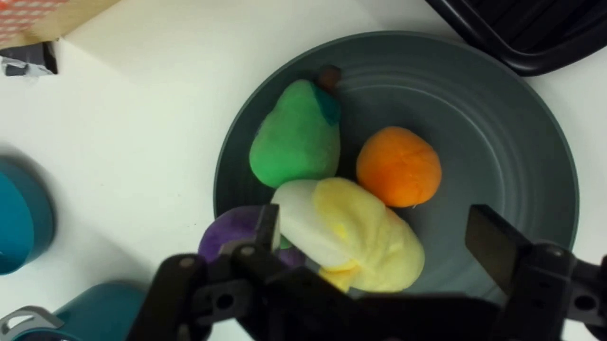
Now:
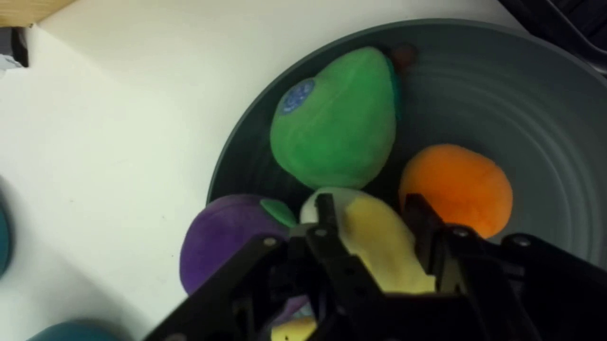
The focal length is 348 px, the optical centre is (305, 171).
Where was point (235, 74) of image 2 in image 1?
[232, 75]
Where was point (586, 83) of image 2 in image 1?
[505, 80]
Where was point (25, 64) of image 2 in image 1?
[55, 72]
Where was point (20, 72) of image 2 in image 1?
[51, 78]
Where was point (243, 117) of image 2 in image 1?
[239, 113]
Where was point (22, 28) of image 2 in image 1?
[51, 42]
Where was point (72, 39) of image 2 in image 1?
[93, 49]
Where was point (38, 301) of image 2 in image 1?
[80, 267]
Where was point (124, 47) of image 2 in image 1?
[137, 55]
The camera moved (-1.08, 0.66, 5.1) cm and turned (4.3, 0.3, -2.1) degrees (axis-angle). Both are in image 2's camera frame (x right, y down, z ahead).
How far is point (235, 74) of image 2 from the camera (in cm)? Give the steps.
In image 1: (232, 75)
Lens distortion: small
Corrected for the turn = (232, 75) rotated by (-4.3, -0.3, 2.1) degrees = (234, 100)
Disparity in y = 100 - 74 = 26 px
Pixels from centre = 100 - 171 = -71 px
Depth = (focal length · move down - pixels from centre · move ahead) / disparity = (348 · 0.66 - (-71) · 5.1) / 26 = (229.68 - (-362.1)) / 26 = 591.78 / 26 = 22.8 cm
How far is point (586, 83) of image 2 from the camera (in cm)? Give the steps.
In image 1: (505, 80)
Lens distortion: small
Corrected for the turn = (505, 80) rotated by (-4.3, -0.3, 2.1) degrees = (502, 115)
Disparity in x = 502 - 586 = -84 px
Pixels from centre = 502 - 305 = 197 px
Depth = (focal length · move right - pixels from centre · move ahead) / disparity = (348 · (-1.08) - 197 · 5.1) / (-84) = (-375.84 - 1004.7) / (-84) = -1380.54 / (-84) = 16.4 cm
